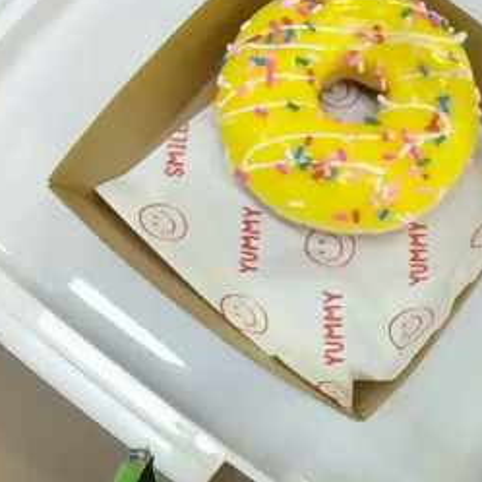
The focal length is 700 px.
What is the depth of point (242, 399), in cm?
24.2
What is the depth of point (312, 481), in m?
0.24
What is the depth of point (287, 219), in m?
0.25
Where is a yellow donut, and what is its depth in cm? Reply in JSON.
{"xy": [351, 179], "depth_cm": 22.4}
